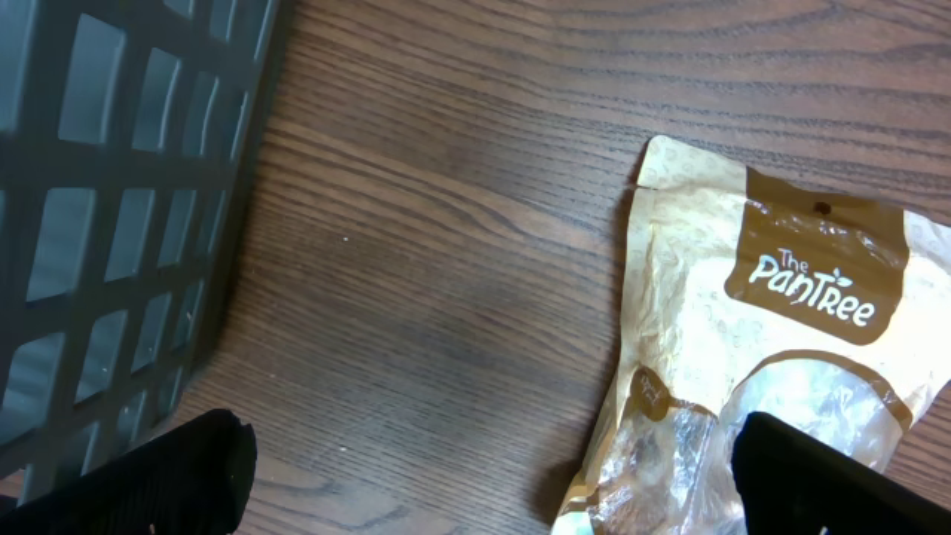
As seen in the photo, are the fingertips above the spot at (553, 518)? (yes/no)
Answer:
yes
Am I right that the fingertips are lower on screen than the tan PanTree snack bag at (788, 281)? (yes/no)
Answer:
yes
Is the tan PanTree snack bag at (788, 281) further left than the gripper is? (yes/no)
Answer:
no
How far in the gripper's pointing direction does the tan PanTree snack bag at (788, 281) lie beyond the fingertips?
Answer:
10.0 cm
